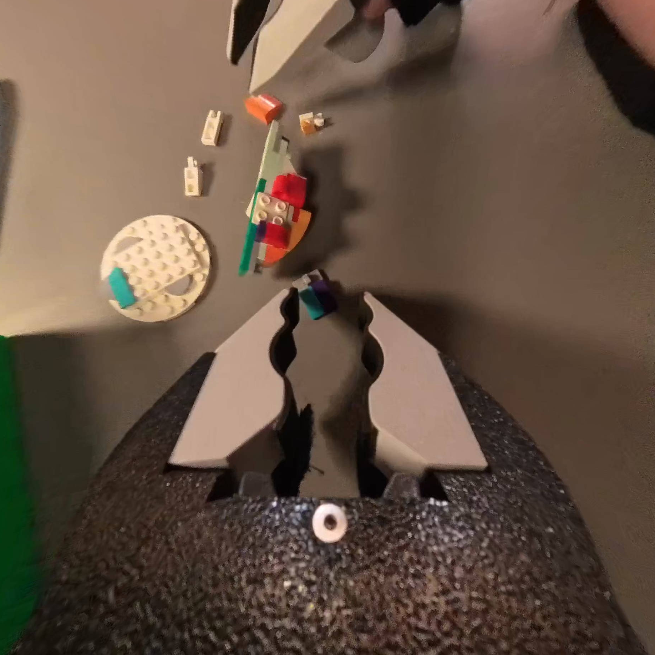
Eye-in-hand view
**Question:** Between the spot at 382,232 and the spot at 209,410, which is further from where the shot was taken? Tell me briefly.
**Answer:** The spot at 382,232 is deeper.

**Question:** how far is it the spot at 382,232 to the round white studded plate near 155,268
Report lengths in centimetres. Round it. Tell me briefly.
**Answer:** That's roughly 13cm.

**Question:** Give me the range from the camera to the spot at 424,449. Report lengths in centimetres. Round it. Tell me briefly.
**Answer:** Close to 7cm.

**Question:** Which is more close to camera, the spot at 288,4 or the round white studded plate near 155,268? Tell me briefly.
**Answer:** the spot at 288,4

